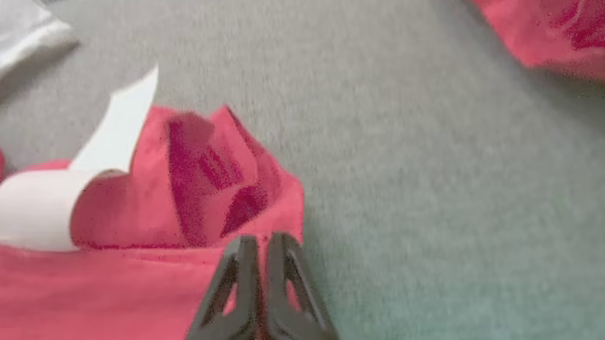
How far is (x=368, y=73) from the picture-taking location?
200mm

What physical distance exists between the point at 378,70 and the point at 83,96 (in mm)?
136

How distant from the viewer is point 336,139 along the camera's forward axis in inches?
7.00

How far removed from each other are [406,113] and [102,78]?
0.15 meters

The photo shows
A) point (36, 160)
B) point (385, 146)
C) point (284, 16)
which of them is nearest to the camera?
point (385, 146)

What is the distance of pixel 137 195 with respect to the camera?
0.429ft

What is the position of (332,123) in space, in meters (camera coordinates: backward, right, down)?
(-0.184, 0.010, -0.017)

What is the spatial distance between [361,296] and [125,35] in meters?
0.21

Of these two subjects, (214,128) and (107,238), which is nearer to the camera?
(107,238)

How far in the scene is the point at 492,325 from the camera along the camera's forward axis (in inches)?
4.97

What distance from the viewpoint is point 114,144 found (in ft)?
0.46

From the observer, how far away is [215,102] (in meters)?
0.20

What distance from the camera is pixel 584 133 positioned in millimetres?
162

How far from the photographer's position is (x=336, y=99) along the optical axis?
0.19m

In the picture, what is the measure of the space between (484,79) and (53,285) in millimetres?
157

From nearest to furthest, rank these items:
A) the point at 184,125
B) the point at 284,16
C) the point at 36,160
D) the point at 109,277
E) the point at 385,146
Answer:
the point at 109,277
the point at 184,125
the point at 385,146
the point at 36,160
the point at 284,16

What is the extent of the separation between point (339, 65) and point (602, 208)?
0.11m

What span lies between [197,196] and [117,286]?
1.54 inches

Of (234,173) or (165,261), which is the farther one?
(234,173)

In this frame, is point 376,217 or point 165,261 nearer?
point 165,261

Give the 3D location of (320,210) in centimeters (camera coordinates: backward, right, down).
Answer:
(-15.8, 0.5, 1.3)

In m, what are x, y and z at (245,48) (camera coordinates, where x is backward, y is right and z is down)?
(-0.230, -0.026, -0.055)

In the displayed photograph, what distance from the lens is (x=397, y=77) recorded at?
0.20 metres
